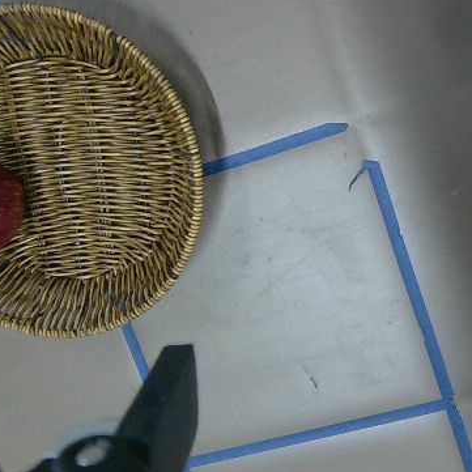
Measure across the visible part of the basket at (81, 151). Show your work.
Actual size ≈ 25.1 cm
Edges: (50, 7), (50, 336)
Apparent size = 336 - 7 = 329 px
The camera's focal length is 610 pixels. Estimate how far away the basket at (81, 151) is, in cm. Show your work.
Depth = focal length × actual size / apparent size = 610 × 25.1 / 329 = 46.5 cm
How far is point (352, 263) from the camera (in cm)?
47.6
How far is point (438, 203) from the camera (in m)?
0.458
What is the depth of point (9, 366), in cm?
52.9
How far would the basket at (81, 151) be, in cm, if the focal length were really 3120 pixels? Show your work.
Depth = focal length × actual size / apparent size = 3120 × 25.1 / 329 = 238.0 cm
